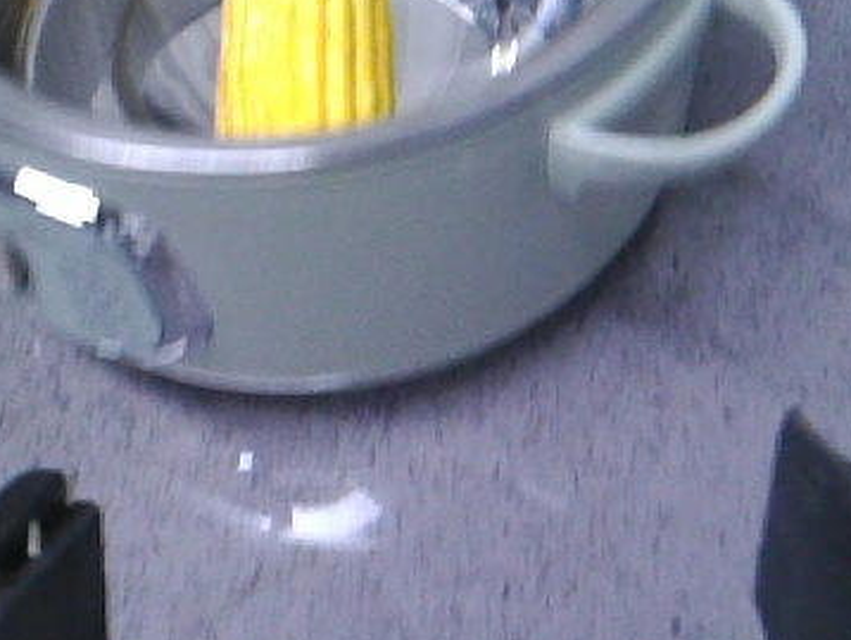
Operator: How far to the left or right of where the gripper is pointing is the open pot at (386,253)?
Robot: Left by 8 mm.
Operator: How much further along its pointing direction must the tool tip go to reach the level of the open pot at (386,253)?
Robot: Approximately 161 mm.
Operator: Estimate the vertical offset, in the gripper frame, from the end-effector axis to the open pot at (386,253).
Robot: Down by 34 mm.
